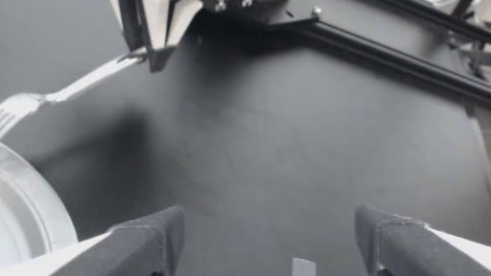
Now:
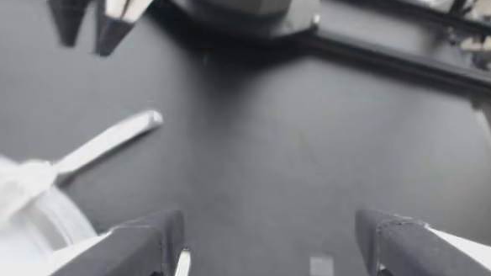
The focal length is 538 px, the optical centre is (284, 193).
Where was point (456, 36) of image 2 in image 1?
[456, 40]
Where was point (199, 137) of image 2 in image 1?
[188, 125]
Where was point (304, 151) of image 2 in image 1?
[295, 148]
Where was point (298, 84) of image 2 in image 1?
[293, 77]
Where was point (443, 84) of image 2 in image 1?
[439, 88]
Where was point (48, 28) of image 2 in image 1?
out of view
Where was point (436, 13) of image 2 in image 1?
[438, 14]
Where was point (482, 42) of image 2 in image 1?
[481, 49]
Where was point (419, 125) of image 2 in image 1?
[412, 129]
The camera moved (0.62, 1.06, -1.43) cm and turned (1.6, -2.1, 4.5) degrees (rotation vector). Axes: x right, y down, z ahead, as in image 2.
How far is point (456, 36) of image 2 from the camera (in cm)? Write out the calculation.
In image 1: (456, 40)
Lens distortion: small
Corrected for the turn = (456, 40) rotated by (-1.6, 2.1, -4.5) degrees = (464, 41)
Disparity in x = 464 − 456 = 8 px, too small to triangulate
Estimated depth ≈ 78.6 cm
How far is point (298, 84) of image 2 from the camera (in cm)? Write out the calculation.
In image 1: (293, 77)
Lens distortion: small
Corrected for the turn = (293, 77) rotated by (-1.6, 2.1, -4.5) degrees = (304, 91)
Disparity in y = 91 − 84 = 7 px, too small to triangulate
Estimated depth ≈ 58.9 cm
